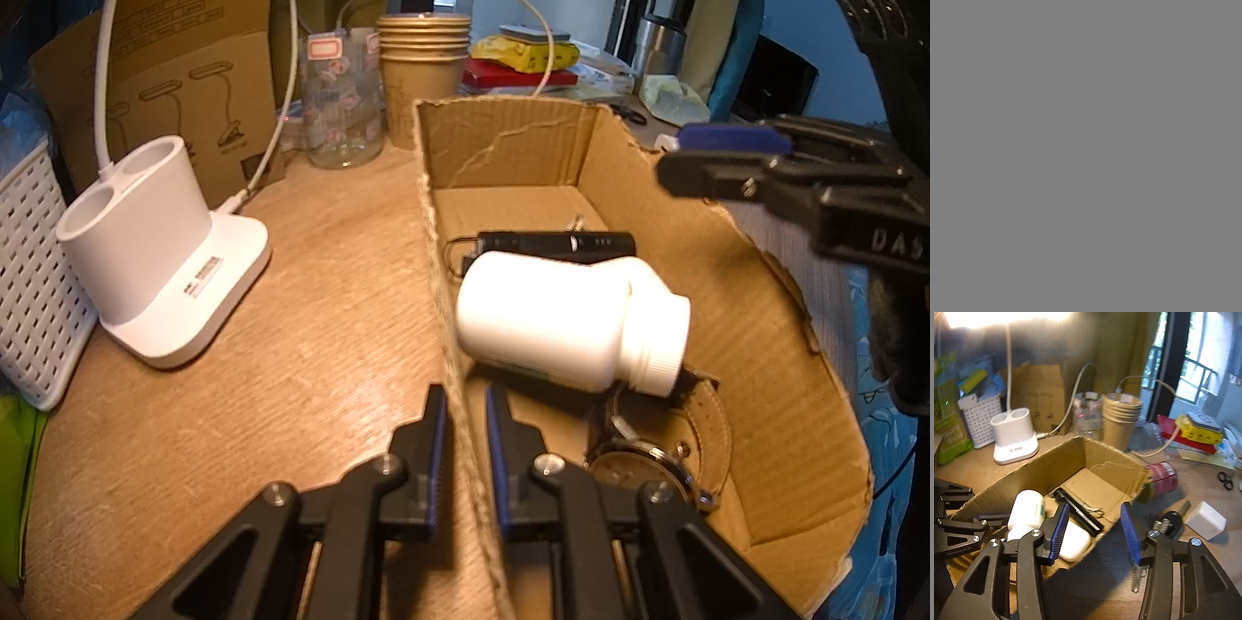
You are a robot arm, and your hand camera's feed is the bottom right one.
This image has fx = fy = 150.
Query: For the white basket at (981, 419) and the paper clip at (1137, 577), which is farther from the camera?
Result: white basket
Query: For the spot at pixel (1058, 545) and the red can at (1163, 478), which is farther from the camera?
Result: red can at (1163, 478)
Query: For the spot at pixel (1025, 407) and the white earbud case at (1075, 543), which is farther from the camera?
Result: spot at pixel (1025, 407)
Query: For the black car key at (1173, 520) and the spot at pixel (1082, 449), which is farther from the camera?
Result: spot at pixel (1082, 449)
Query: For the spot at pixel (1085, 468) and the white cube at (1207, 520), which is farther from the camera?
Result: spot at pixel (1085, 468)
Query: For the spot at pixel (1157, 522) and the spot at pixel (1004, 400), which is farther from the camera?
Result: spot at pixel (1004, 400)
